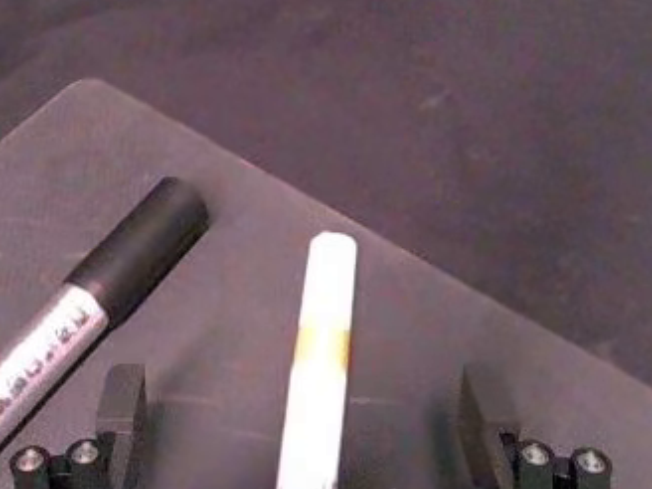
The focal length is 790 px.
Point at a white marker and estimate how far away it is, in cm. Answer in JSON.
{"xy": [325, 350], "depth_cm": 20.4}
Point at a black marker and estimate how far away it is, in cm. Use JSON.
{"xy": [34, 374], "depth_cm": 20.0}
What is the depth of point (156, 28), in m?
0.307
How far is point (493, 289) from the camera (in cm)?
24.1
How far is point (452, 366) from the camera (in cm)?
22.4
